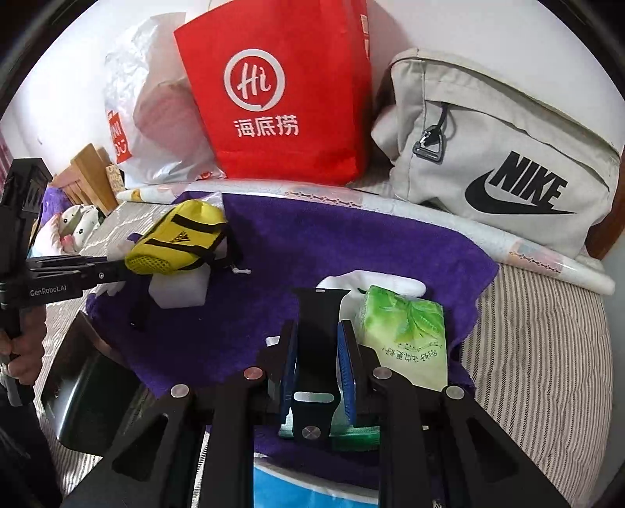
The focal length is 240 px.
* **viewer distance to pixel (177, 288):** 18.3cm
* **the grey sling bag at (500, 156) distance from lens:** 16.0cm
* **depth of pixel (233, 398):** 6.4cm
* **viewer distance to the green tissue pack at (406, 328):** 12.0cm
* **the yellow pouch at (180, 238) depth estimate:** 19.7cm
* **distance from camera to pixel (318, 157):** 27.6cm
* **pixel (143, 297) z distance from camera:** 21.2cm
